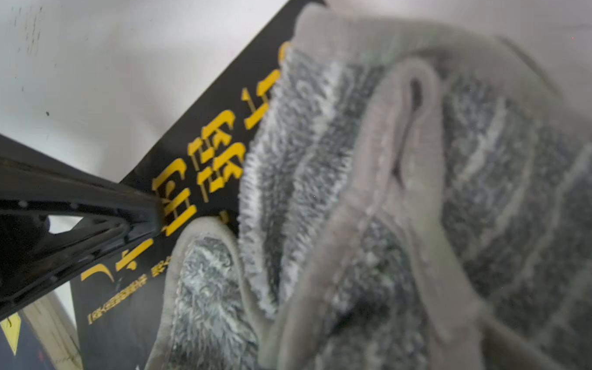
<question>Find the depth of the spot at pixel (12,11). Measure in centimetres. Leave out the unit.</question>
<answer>31.1</answer>
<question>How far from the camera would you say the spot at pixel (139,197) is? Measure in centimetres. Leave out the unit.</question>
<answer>12.7</answer>
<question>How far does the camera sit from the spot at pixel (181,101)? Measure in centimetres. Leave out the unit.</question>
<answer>15.2</answer>
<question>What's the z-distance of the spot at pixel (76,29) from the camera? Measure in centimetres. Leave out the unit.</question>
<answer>22.7</answer>
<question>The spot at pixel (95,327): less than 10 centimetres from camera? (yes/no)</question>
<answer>no</answer>
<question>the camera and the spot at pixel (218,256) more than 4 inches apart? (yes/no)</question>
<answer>yes</answer>
